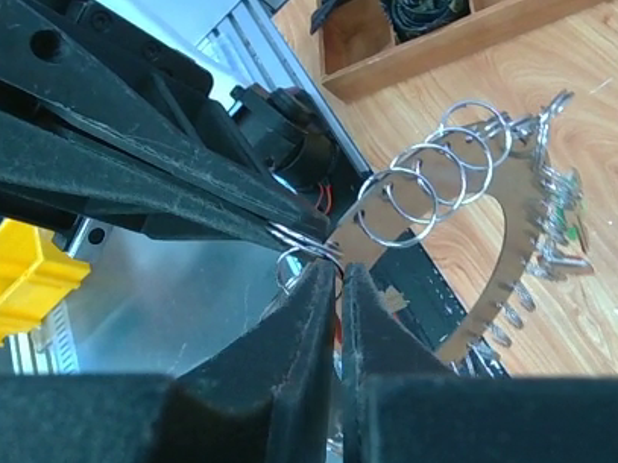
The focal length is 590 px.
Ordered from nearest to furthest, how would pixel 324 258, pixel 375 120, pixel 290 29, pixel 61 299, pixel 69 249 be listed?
pixel 324 258 < pixel 69 249 < pixel 375 120 < pixel 290 29 < pixel 61 299

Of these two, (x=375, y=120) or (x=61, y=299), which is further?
(x=61, y=299)

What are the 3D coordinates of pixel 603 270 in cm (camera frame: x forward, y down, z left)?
(44.7, 3.1, -23.2)

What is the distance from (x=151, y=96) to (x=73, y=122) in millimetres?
37

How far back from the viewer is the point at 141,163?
15.1 centimetres

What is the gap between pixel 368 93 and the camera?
0.633 m

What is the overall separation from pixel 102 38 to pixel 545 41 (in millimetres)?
464

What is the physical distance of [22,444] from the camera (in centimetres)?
3.3

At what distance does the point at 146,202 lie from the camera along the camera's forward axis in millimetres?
152

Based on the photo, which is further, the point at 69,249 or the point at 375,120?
the point at 375,120

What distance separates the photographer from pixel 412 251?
1.812 ft

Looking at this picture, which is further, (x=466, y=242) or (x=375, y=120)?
(x=375, y=120)

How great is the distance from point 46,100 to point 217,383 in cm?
10.1

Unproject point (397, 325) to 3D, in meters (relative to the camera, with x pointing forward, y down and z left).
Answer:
(0.100, 0.016, -0.015)

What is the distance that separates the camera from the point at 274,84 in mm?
732

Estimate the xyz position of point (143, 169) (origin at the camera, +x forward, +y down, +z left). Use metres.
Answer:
(0.151, -0.016, 0.041)

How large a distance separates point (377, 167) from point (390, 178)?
45.1 centimetres

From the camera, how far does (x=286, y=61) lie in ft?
2.396

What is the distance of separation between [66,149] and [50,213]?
0.058 metres

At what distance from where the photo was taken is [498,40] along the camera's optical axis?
0.548 meters

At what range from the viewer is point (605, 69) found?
485 mm

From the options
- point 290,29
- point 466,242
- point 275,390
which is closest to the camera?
point 275,390

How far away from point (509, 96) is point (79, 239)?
440mm
